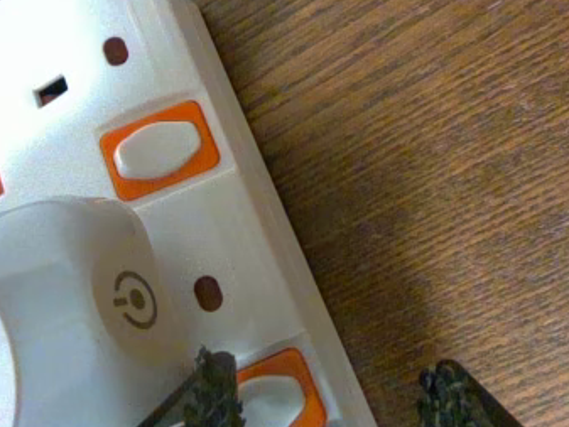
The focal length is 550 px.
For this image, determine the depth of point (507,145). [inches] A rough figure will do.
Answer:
Approx. 4 in.
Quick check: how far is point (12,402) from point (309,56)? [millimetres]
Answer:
Approx. 93 mm.
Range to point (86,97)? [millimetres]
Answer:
Approx. 121 mm.
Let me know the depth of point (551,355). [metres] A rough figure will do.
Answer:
Approx. 0.11 m.
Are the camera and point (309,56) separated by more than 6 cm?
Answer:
Yes.
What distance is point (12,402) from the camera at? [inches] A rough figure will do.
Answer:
Approx. 3 in.
